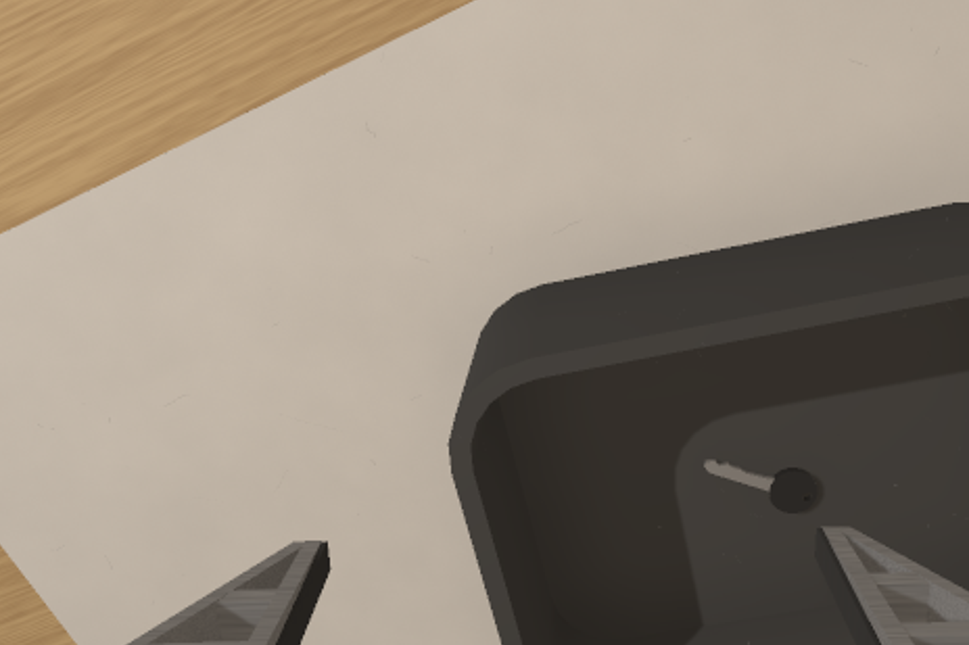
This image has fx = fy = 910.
Can you tell how far the key is from the camera? Use a full sentence.
The key lies at roughly 36.6 centimeters from the camera.
From the jaws, how far left or right is the key? Use a full sentence.
The lateral offset of the key from the gripper fingertips is 8.6 centimeters to the right.
Going 15 centimeters along the direction the fingers point: short of the bin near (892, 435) still?
Yes
Which way to the bin from the tool tip, left or right? Use a full sentence.
In the photo, the bin is found to the right of the gripper.
where's point (376, 80) from the tool tip, lateral vertical and depth
Use a full sentence.
To land the fingertips on point (376, 80), translate the gripper 6.7 centimeters to the left, 4.9 centimeters up and 21.9 centimeters forward.
left or right to line up w/ point (370, 418)? Use a full sentence.
For alignment with point (370, 418), the direction of travel is left.
